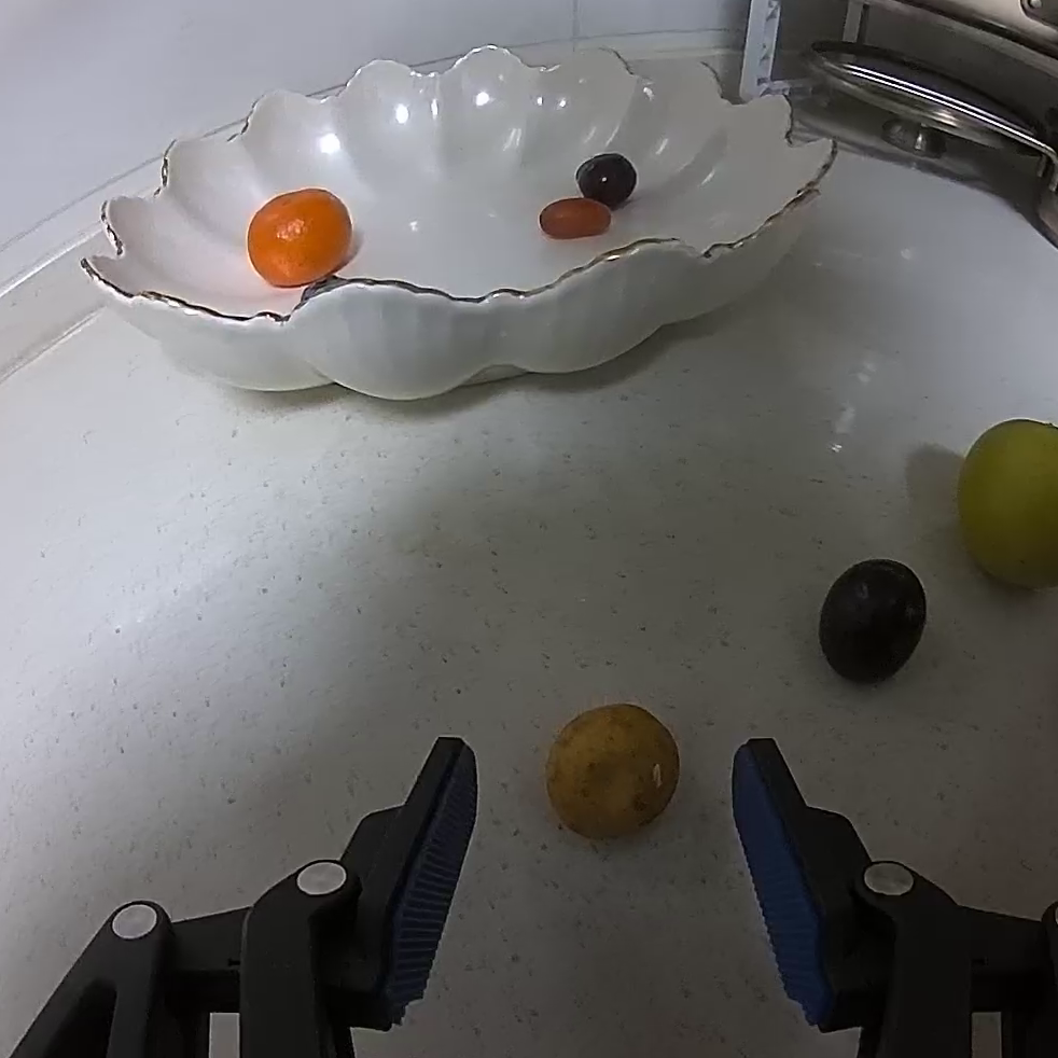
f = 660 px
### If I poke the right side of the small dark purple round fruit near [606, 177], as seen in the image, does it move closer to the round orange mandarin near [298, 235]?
yes

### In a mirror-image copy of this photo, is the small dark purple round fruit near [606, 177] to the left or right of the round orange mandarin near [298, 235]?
left

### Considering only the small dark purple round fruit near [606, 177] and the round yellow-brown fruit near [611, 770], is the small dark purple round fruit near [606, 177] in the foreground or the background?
the background

